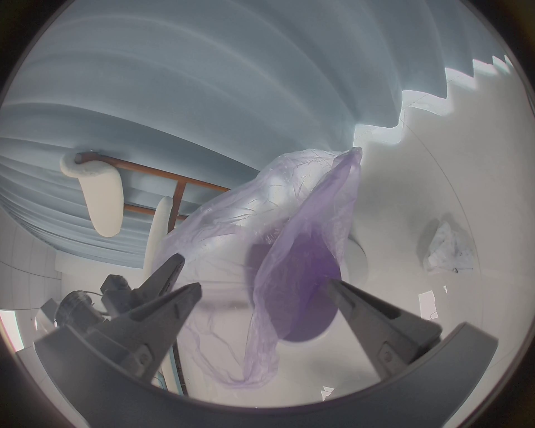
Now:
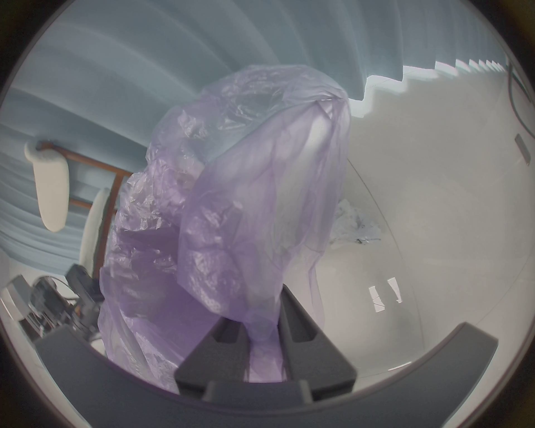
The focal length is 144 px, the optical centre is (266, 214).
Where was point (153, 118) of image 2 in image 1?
[221, 119]
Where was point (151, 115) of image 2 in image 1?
[217, 114]
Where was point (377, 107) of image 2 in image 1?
[462, 110]
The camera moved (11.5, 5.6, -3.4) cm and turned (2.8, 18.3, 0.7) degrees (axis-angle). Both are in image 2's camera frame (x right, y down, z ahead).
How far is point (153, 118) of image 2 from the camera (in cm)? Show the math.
Same point in image 1: (221, 119)
Lens distortion: too large to triangulate
Depth ≈ 28.9 cm
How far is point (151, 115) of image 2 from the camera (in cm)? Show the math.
Same point in image 1: (217, 114)
Lens distortion: too large to triangulate
Depth ≈ 27.8 cm
